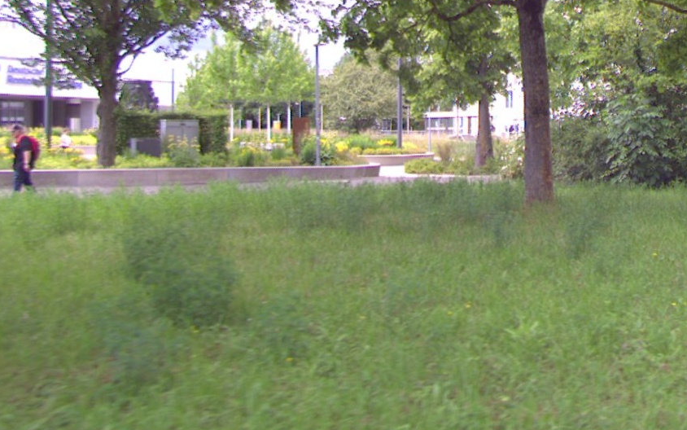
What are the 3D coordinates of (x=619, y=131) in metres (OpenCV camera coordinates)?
(6.40, -1.82, 18.06)

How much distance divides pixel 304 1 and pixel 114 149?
6545mm

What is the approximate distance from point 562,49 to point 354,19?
7.97 meters

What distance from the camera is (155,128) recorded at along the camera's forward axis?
2631 centimetres

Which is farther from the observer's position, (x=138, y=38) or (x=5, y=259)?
(x=138, y=38)

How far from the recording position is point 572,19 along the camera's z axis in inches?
953

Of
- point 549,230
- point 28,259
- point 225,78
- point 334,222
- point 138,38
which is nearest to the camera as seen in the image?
point 28,259

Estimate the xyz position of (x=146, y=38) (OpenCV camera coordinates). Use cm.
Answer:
(-519, -454, 2218)

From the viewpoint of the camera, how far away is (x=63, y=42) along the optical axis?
831 inches

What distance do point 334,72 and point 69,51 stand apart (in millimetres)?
38236

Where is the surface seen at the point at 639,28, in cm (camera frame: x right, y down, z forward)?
(706, -425, 1828)

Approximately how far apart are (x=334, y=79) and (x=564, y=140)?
36.3 metres

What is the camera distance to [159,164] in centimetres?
2320

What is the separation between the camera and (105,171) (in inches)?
859

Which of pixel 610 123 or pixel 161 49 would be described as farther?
pixel 161 49

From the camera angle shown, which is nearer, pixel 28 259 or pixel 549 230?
pixel 28 259

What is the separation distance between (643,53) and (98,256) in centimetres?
1436

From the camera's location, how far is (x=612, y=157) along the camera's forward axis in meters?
19.1

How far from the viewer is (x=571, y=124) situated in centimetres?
1996

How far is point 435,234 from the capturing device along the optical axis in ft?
29.8

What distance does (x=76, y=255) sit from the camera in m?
8.52

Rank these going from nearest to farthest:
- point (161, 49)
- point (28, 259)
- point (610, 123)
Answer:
point (28, 259) → point (610, 123) → point (161, 49)

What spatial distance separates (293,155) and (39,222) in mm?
16408
